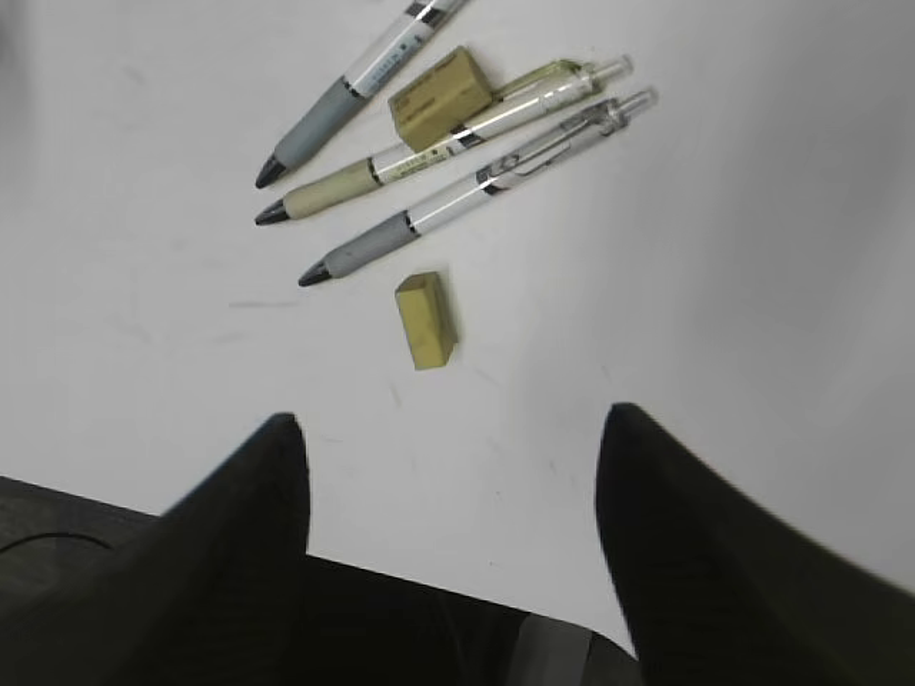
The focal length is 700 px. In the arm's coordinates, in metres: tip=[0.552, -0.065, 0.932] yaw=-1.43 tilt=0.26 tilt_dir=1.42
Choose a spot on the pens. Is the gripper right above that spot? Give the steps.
Pens: at (429, 216)
Spot straight below the gripper: (548, 249)
Error right in the picture ≈ -0.044 m
Error up in the picture ≈ 0.011 m
Picture right, in the arm's axes = (cos(yaw), sin(yaw)) = (cos(-1.43), sin(-1.43)) = (0.140, -0.990)
Picture up, in the arm's axes = (-sin(yaw), cos(yaw)) = (0.990, 0.140)
Move = error right × picture right + error up × picture up = -0.044 × (0.140, -0.990) + 0.011 × (0.990, 0.140) = (0.005, 0.045) m
New position = tip + move = (0.552, -0.065) + (0.005, 0.045) = (0.557, -0.020) m
Length of the move = √(0.005² + 0.045²) = 0.045 m
Lined up (within 0.02 m)? 0.045 ≥ 0.02, so no
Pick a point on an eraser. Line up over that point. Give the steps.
Eraser: at (426, 322)
Spot straight below the gripper: (548, 249)
Error right in the picture ≈ -0.041 m
Error up in the picture ≈ -0.025 m
Picture right, in the arm's axes = (cos(yaw), sin(yaw)) = (cos(-1.43), sin(-1.43)) = (0.140, -0.990)
Picture up, in the arm's axes = (-sin(yaw), cos(yaw)) = (0.990, 0.140)
Move = error right × picture right + error up × picture up = -0.041 × (0.140, -0.990) + (-0.025) × (0.990, 0.140) = (-0.030, 0.037) m
New position = tip + move = (0.552, -0.065) + (-0.030, 0.037) = (0.522, -0.028) m
Length of the move = √((-0.030)² + 0.037²) = 0.048 m
Lined up before moving (within 0.02 m)? 0.048 ≥ 0.02, so no
